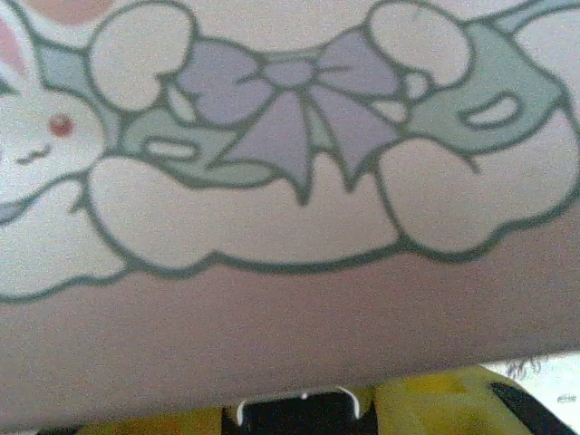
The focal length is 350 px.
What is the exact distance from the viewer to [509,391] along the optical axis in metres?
0.06

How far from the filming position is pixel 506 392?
0.195ft

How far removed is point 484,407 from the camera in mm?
56
